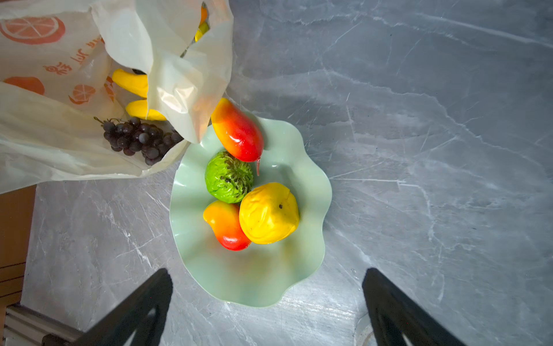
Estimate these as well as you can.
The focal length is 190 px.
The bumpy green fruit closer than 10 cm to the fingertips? Nope
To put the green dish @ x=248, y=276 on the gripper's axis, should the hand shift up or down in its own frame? Down
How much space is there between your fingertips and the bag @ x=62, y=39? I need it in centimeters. 38.1 cm
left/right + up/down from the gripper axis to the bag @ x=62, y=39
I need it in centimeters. Left: 27.1 cm, up: 11.5 cm
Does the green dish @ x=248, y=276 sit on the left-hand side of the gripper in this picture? Yep
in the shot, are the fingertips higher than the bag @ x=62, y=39 Nope
